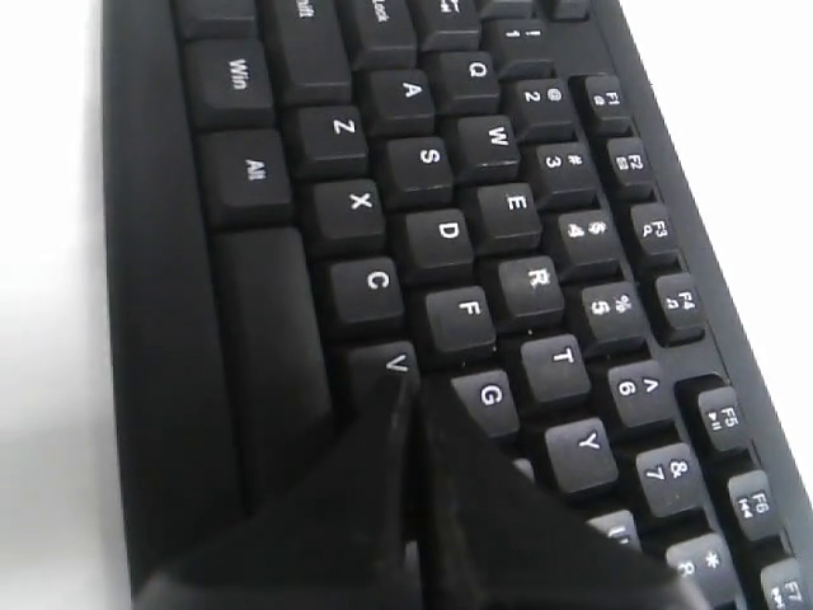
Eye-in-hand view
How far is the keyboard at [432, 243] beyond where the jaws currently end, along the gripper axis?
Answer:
0.035 m
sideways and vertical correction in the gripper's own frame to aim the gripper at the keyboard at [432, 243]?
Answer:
right by 0.005 m, up by 0.032 m
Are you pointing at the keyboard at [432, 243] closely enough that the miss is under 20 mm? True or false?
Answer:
false
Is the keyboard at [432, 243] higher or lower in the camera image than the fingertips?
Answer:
higher
